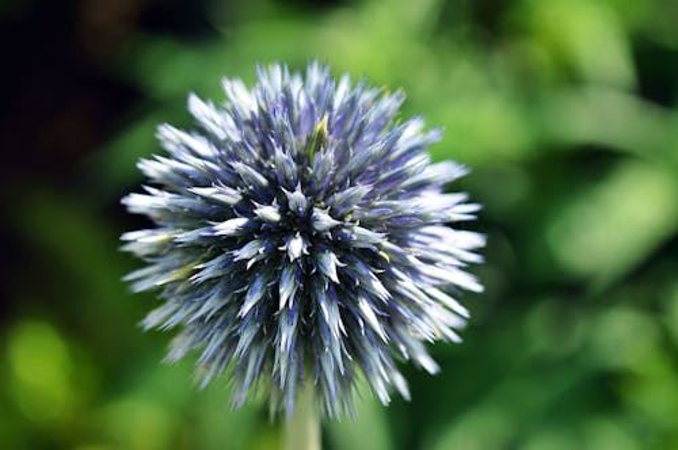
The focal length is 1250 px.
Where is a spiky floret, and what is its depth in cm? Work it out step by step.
Location: (304, 237)
Edge pixels: (157, 134), (456, 340)
Apparent span = √((456 - 157)² + (340 - 134)²) = 363 px
Actual span ≈ 4.1 cm
Depth = focal length × actual span / apparent span = 1250 × 4.1 / 363 = 14.1 cm
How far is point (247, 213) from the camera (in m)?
0.140
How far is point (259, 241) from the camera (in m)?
0.137
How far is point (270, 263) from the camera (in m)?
0.138
